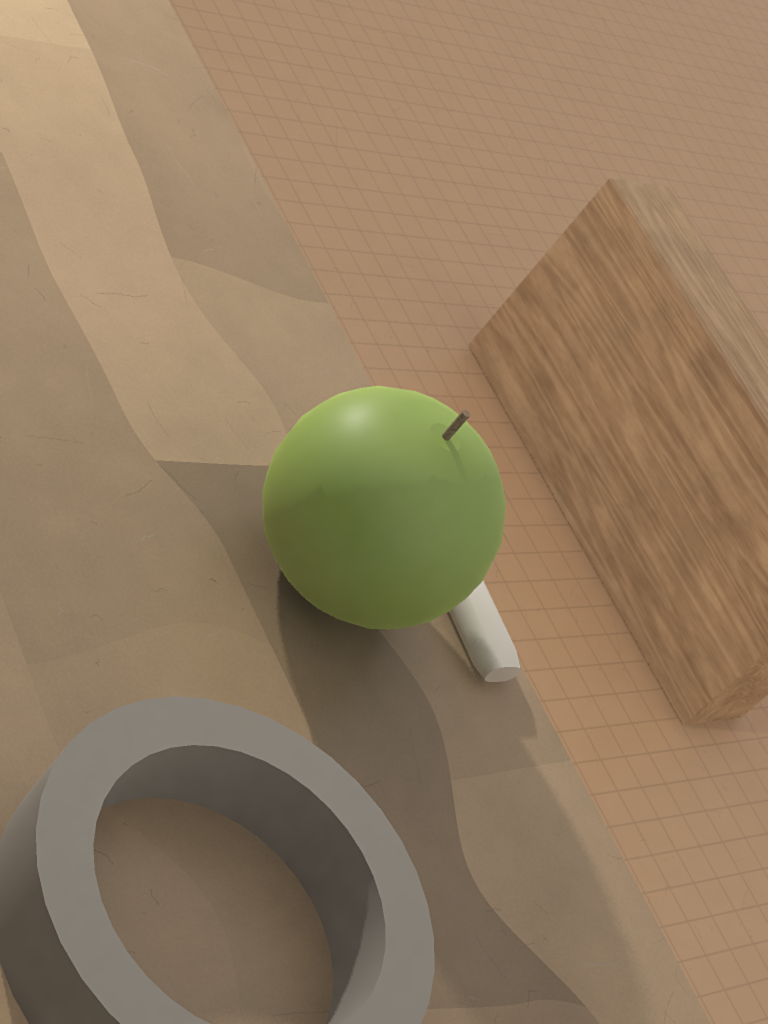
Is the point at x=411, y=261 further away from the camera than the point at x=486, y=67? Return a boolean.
False

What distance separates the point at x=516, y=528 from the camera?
2.16 m

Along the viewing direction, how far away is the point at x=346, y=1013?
0.47 m

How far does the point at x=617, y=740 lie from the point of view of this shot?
2.03 m

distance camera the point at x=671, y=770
2.04 m

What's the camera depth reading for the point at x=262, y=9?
2.57 m

